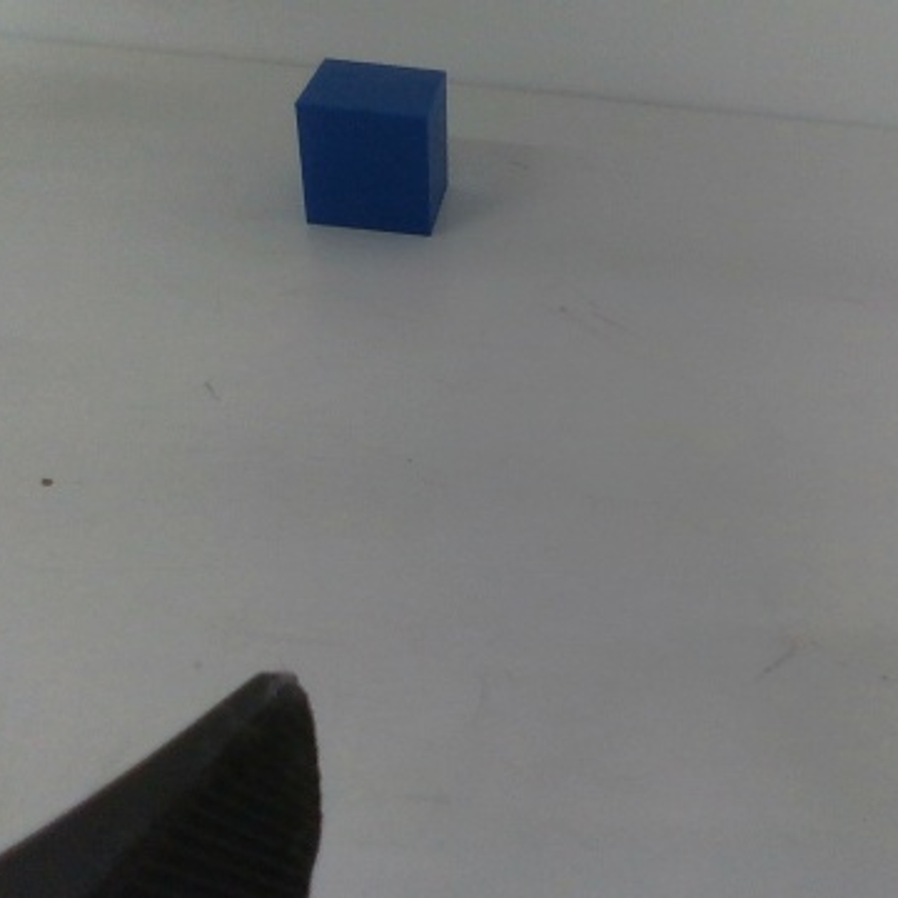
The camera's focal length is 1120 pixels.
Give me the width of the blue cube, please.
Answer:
The blue cube is approximately 58 mm in width.
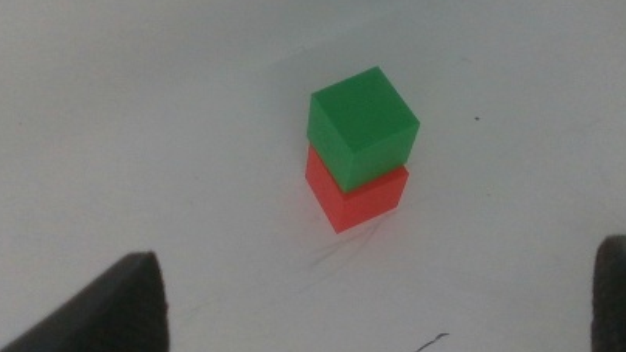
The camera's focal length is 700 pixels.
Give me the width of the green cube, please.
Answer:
The green cube is approximately 67 mm in width.
